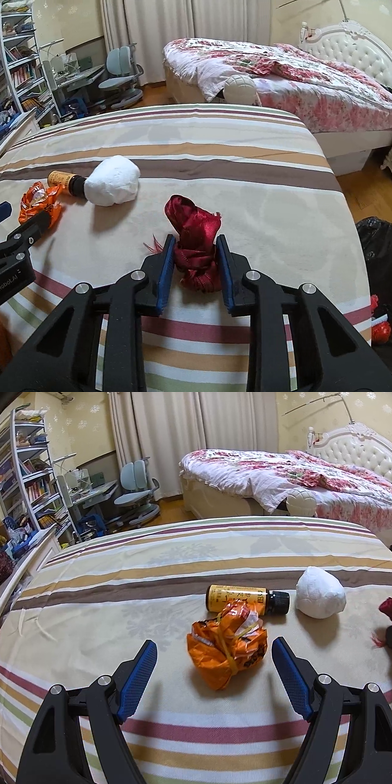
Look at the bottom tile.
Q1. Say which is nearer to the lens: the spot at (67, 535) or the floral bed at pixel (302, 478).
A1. floral bed at pixel (302, 478)

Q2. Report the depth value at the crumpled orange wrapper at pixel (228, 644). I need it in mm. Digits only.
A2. 106

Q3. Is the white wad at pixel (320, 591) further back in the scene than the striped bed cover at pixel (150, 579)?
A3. Nope.

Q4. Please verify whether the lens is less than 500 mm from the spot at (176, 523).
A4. Yep.

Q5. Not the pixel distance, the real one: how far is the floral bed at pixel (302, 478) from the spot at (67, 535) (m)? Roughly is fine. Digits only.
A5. 1.85

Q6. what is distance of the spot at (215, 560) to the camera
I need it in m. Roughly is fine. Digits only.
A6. 0.22

